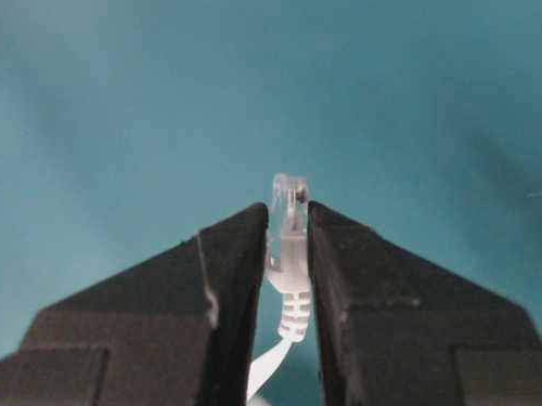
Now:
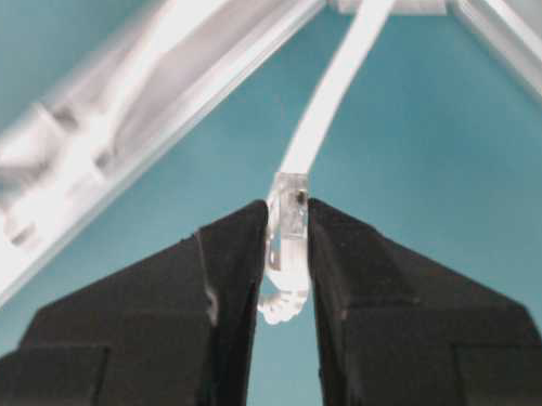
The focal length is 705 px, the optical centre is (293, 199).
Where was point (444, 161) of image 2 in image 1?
out of view
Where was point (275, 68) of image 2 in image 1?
out of view
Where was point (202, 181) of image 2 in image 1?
out of view
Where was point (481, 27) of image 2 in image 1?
out of view
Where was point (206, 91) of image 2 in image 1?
out of view
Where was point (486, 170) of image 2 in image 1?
out of view
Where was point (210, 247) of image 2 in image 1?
on the gripper
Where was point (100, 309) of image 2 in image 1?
on the gripper
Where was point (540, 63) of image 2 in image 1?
out of view
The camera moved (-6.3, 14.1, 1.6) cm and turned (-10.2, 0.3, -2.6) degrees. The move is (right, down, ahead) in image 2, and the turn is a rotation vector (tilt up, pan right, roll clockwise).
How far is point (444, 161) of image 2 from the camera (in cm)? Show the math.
Match in image 1: out of view, so can't triangulate
Estimated depth ~ 24.9 cm
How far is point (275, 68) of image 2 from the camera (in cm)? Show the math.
Match in image 1: out of view, so can't triangulate
Estimated depth ~ 24.6 cm
